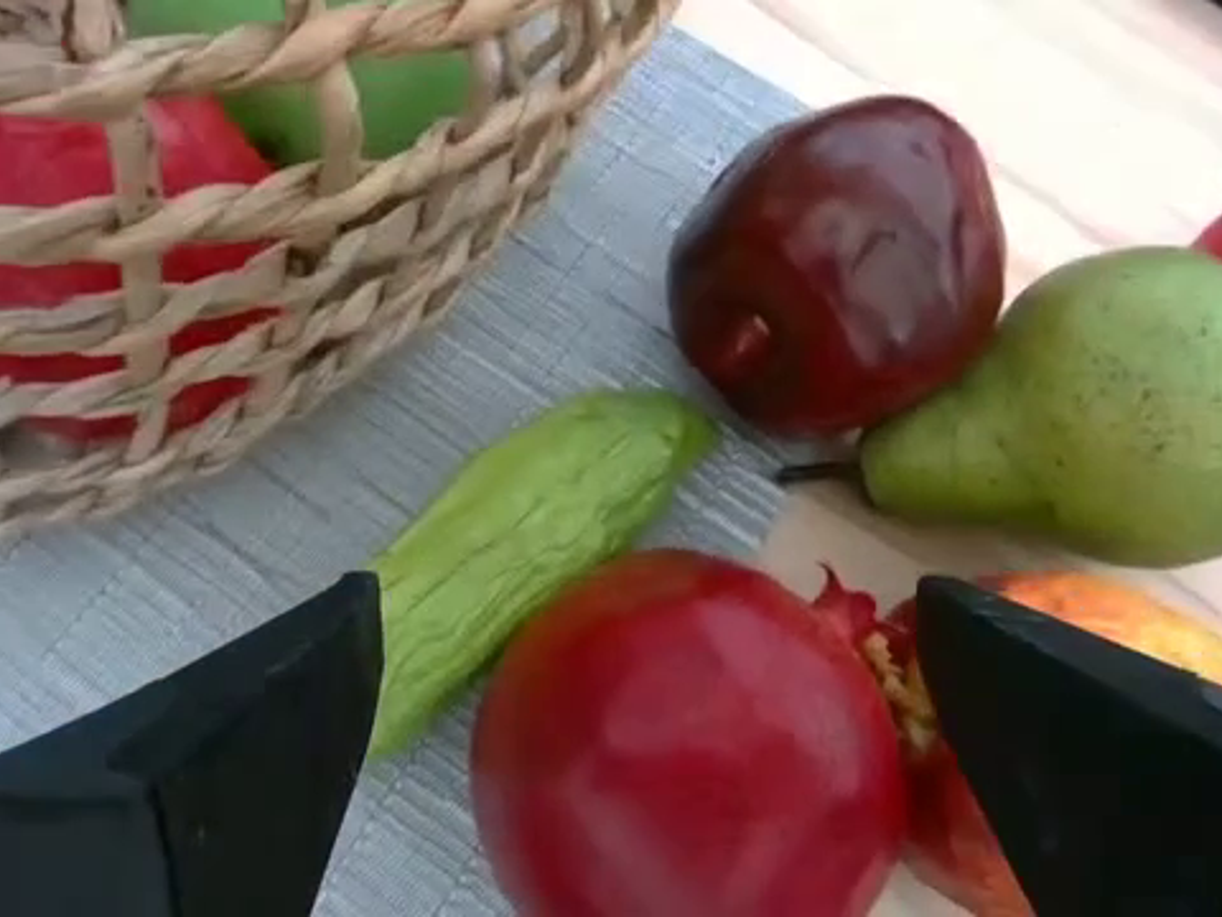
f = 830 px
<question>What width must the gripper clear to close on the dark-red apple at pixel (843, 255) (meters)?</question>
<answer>0.08 m.</answer>
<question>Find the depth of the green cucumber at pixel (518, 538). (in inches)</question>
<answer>7 in.</answer>
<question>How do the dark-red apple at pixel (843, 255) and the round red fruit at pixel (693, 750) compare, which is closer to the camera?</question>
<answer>The round red fruit.</answer>
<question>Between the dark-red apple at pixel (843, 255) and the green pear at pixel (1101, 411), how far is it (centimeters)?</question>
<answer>6 cm.</answer>
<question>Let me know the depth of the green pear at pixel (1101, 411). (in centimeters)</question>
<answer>17 cm.</answer>
